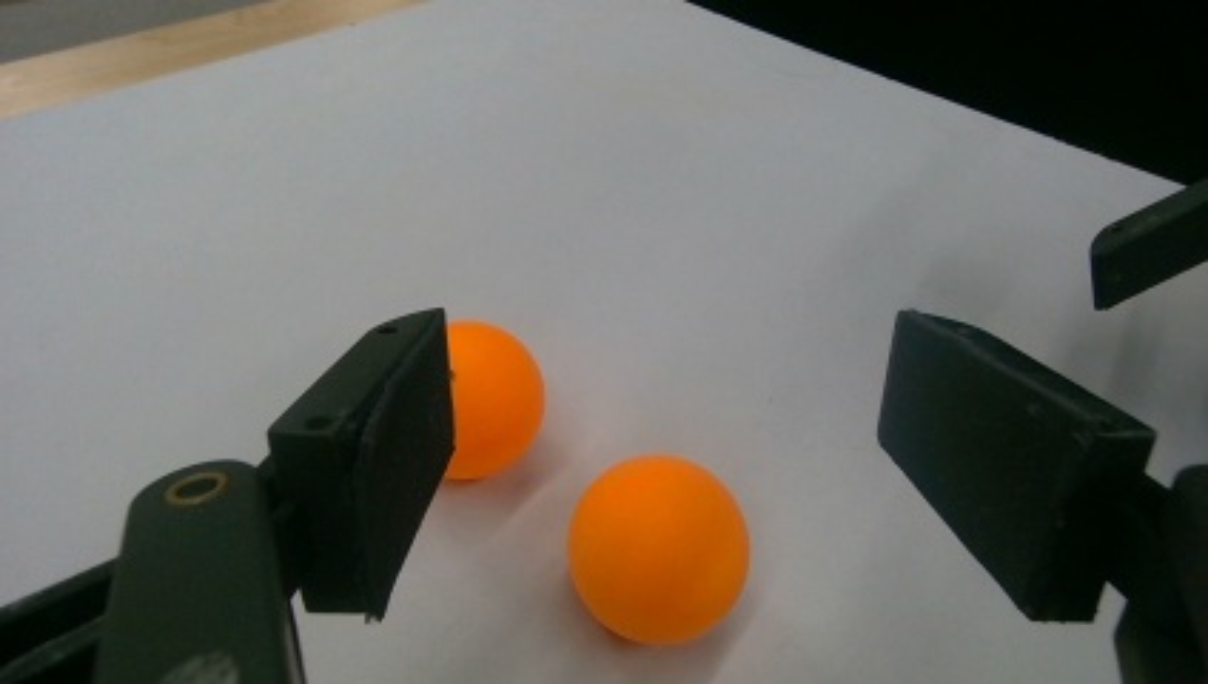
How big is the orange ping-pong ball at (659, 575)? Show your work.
Actual size ~ 3.7 cm
Edge pixels: (659, 457), (659, 642)
Size in pixels = 642 - 457 = 185 px
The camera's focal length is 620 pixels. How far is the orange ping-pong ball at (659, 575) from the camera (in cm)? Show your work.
Depth = focal length * actual size / size in pixels = 620 * 3.7 / 185 = 12.4 cm
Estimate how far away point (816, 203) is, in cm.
27.4
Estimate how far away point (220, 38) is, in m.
0.364
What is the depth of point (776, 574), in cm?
15.8
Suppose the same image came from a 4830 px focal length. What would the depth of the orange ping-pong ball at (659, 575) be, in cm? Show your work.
Depth = focal length * actual size / size in pixels = 4830 * 3.7 / 185 = 96.6 cm
